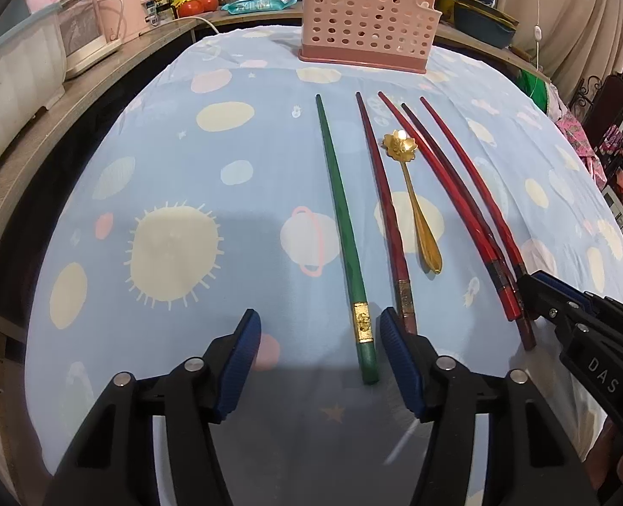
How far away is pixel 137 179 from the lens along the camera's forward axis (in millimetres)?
168

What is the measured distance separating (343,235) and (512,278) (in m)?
0.116

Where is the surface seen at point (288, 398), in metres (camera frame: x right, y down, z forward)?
(-0.011, 0.066, 0.107)

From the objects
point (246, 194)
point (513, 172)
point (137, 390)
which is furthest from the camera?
point (513, 172)

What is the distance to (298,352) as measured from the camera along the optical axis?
0.385 feet

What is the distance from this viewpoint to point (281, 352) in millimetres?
117

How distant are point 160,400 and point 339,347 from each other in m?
0.083

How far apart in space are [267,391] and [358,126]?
0.664ft

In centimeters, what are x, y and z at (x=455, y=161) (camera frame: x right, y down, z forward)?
(12.1, -7.6, 18.6)

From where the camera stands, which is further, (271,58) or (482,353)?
(271,58)

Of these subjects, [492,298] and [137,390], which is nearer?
[137,390]

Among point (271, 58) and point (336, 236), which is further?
point (271, 58)

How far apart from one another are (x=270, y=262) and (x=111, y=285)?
4.09 inches

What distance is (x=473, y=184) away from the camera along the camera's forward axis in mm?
175

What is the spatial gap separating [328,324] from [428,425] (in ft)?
0.244

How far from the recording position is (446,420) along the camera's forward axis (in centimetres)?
5.1

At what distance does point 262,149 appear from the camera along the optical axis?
183 millimetres

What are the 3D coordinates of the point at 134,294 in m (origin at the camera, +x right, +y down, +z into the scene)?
(-0.103, 0.025, 0.126)

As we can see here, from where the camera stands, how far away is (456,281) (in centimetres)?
13.6

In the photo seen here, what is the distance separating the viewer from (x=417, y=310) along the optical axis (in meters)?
0.128

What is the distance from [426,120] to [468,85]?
0.194m

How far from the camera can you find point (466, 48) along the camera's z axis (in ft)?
1.607

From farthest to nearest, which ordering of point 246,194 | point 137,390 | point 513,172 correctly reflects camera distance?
1. point 513,172
2. point 246,194
3. point 137,390
